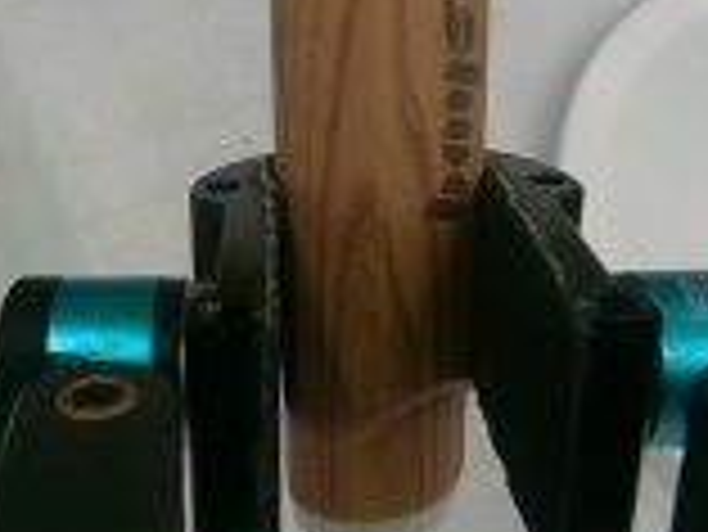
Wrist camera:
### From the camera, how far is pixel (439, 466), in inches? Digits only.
4.2

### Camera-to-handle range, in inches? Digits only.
3.6

